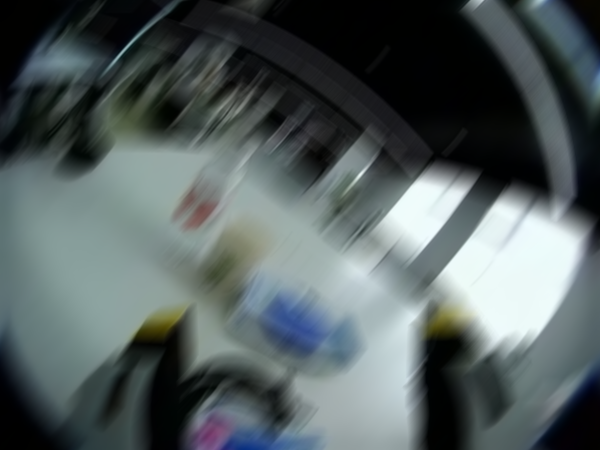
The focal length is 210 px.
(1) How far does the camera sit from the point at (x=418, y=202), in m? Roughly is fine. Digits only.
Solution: 3.6
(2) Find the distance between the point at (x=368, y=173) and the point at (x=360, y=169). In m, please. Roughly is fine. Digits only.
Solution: 0.5
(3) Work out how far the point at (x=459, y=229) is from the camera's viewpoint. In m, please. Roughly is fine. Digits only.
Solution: 2.4
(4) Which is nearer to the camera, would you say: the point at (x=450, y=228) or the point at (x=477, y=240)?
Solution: point at (x=477, y=240)
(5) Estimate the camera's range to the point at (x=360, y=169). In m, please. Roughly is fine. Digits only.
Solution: 5.6
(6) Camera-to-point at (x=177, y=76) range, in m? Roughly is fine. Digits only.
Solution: 2.2
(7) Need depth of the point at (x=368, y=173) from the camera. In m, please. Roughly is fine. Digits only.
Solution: 5.9
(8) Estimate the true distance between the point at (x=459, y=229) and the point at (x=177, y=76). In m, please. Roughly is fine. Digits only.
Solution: 5.0
